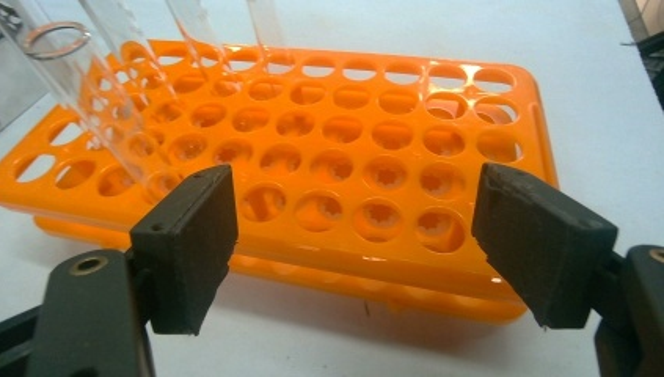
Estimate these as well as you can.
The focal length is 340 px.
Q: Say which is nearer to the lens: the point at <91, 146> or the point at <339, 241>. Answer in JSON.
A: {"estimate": "point at <339, 241>"}
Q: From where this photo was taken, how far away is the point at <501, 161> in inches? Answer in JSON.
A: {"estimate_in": 5.7}
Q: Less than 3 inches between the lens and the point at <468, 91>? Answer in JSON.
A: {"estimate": false}
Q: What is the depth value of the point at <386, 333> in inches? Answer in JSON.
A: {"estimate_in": 5.9}
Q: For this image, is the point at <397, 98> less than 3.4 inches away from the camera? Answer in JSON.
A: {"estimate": false}
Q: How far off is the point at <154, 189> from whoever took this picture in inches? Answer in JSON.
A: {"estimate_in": 5.5}
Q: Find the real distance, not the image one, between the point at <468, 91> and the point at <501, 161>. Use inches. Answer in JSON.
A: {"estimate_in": 1.6}
